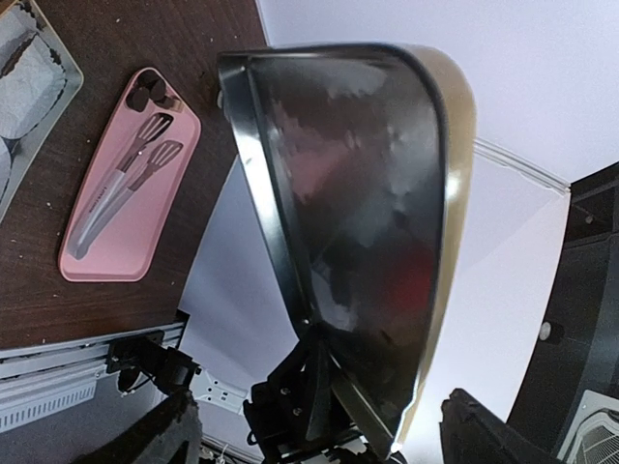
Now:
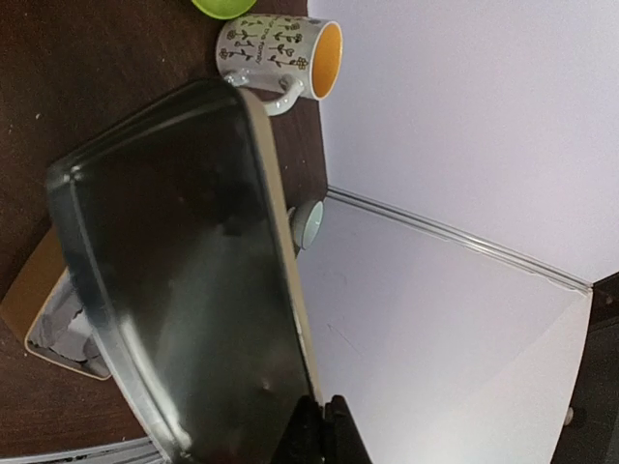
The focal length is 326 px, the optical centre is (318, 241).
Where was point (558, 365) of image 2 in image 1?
[533, 267]
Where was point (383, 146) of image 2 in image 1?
[326, 19]
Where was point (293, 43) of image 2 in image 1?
out of view
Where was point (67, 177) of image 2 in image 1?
on the gripper
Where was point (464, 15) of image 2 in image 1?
out of view
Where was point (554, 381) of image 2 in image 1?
[528, 284]
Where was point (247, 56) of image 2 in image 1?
out of view
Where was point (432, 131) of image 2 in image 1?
out of view
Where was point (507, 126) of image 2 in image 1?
out of view
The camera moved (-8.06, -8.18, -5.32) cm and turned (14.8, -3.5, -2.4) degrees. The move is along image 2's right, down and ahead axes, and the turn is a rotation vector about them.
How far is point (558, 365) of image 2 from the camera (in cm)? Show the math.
Match in image 1: (533, 267)
Lens distortion: too large to triangulate
Depth by eye ~ 76.0 cm
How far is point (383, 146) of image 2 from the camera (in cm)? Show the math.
Match in image 1: (326, 19)
Lens distortion: too large to triangulate
Depth by eye ~ 74.4 cm
